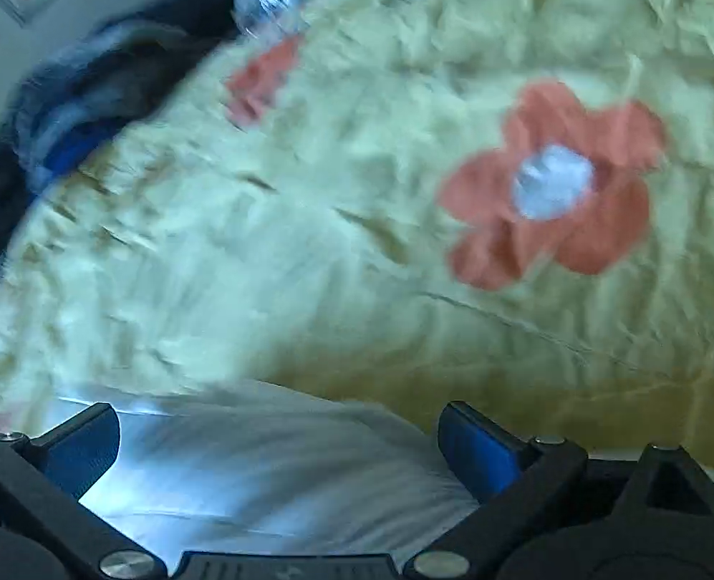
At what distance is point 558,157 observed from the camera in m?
0.186

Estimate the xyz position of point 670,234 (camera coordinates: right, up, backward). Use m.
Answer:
(0.096, 0.016, -0.142)

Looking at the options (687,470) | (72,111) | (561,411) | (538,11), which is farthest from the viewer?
(72,111)

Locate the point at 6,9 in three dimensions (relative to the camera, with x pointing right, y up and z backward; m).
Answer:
(-1.268, 1.059, -1.458)

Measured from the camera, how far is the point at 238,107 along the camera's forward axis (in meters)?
0.417

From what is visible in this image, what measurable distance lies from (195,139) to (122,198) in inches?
3.62

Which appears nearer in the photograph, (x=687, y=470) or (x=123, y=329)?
(x=687, y=470)

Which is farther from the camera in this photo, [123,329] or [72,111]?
[72,111]

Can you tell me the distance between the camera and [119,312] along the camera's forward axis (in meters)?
0.327

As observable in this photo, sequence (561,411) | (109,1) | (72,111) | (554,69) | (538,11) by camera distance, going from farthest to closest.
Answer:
(109,1), (72,111), (538,11), (554,69), (561,411)

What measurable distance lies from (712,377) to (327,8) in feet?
1.507

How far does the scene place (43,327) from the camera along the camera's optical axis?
398mm

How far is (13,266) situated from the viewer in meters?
0.506

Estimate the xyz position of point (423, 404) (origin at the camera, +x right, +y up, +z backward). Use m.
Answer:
(0.021, -0.035, -0.164)

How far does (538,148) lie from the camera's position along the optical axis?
195 millimetres

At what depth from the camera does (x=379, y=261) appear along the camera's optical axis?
0.698 feet

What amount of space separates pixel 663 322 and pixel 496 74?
0.499 ft

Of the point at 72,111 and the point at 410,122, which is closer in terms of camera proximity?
the point at 410,122

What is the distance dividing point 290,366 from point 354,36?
0.274 metres

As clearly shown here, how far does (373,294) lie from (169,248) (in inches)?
7.34

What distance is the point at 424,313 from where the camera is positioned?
184mm

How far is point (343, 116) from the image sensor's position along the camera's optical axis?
0.300 metres

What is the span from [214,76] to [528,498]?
54.9 centimetres
